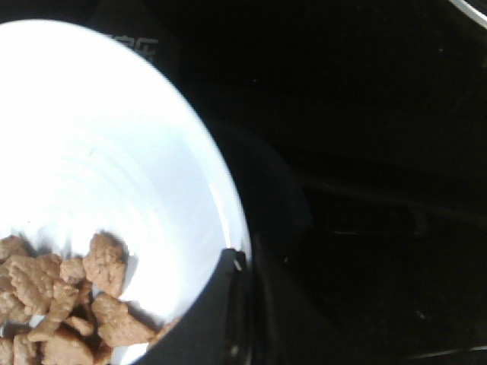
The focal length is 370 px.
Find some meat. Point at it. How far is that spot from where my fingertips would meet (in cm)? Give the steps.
Where the fingertips would meet: at (250, 276), depth ≈ 11.7 cm
Meat: at (119, 330), depth ≈ 13.1 cm
Ahead = object depth − fingertip depth = 13.1 − 11.7 = 1.4 cm
Right of the fingertips ≈ -4.5 cm
Down from the fingertips ≈ 2.2 cm
Straight-line distance = √(ahead² + right² + down²) = √(1.4² + (-4.5)² + 2.2²) = 5.2 cm
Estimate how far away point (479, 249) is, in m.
0.14
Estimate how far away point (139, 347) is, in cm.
13.3
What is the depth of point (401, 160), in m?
0.15
